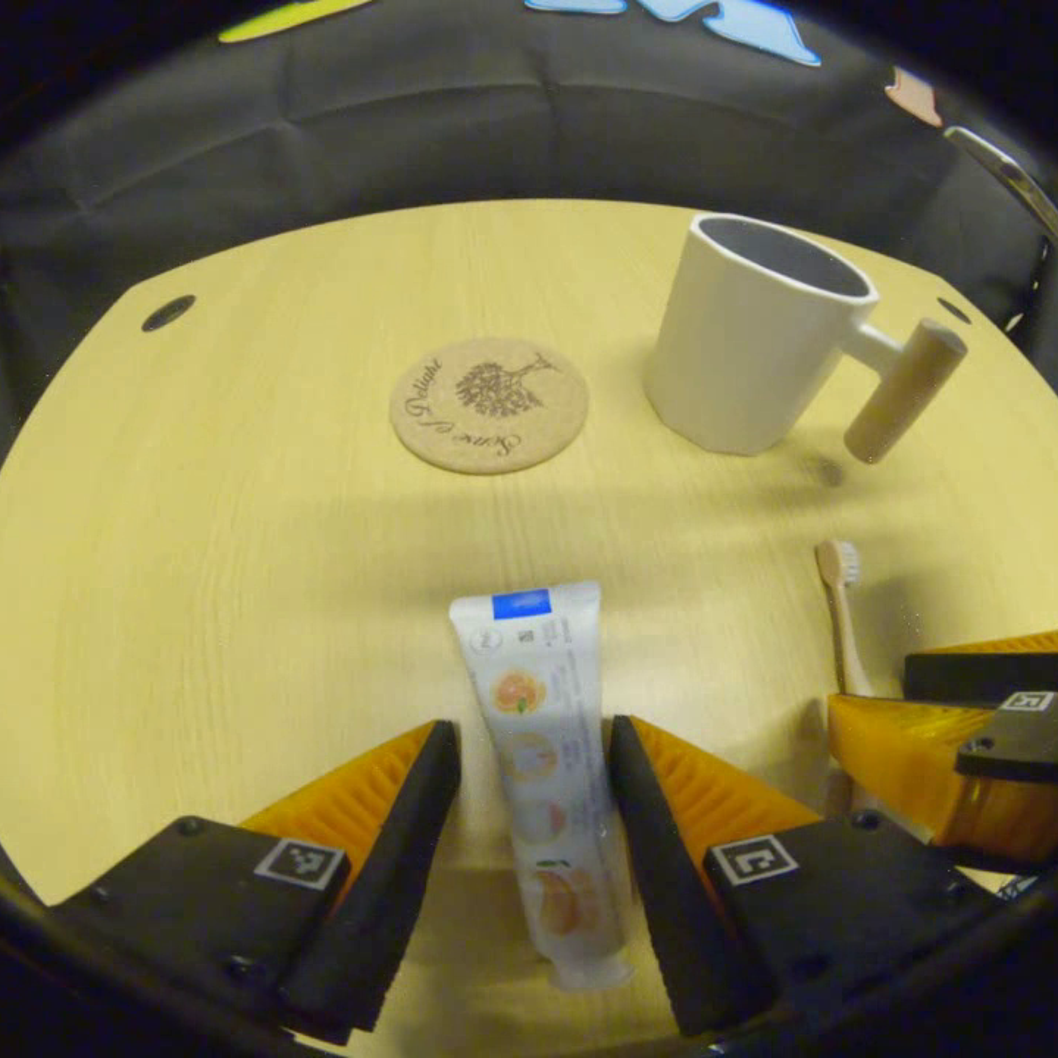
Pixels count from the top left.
Tell me if the round cork coaster would slide into a 60 mm opening without touching the sides.

No

For the toothpaste and the round cork coaster, which is farther from the camera? Reply in plain English.

The round cork coaster, it's more distant.

